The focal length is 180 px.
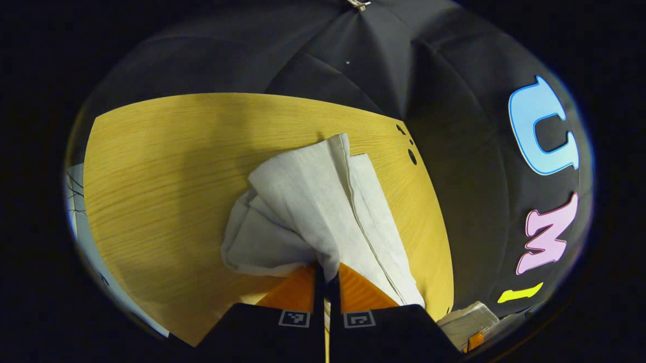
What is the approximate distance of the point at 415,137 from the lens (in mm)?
465

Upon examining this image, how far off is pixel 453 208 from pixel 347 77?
0.53 metres

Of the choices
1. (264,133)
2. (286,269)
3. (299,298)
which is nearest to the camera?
(299,298)

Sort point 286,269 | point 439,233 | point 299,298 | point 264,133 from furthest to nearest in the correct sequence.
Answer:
point 439,233 → point 264,133 → point 286,269 → point 299,298

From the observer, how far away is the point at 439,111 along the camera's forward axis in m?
0.37

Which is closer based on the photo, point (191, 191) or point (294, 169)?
point (191, 191)

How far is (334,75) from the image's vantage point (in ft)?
1.25

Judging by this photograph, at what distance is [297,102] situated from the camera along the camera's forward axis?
0.656ft

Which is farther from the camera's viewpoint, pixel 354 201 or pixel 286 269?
pixel 354 201

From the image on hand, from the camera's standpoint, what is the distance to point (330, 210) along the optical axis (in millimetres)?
159

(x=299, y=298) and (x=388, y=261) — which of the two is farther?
(x=388, y=261)

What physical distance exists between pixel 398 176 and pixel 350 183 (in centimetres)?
17.1

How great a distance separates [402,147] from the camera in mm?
392

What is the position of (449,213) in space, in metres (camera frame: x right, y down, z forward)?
(0.395, 0.111, 0.438)

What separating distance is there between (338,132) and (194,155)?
0.18 metres

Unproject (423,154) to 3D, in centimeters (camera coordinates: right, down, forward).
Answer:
(30.3, -9.7, 46.7)

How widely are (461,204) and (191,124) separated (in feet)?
2.00

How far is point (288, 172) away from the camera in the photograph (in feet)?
0.45

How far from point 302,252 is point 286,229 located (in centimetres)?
2.4

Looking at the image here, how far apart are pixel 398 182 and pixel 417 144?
26.2 cm

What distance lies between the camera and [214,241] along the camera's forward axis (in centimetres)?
9.4

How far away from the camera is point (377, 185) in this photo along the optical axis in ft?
0.77

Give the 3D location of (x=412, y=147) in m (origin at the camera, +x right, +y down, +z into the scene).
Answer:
(0.258, -0.114, 0.456)
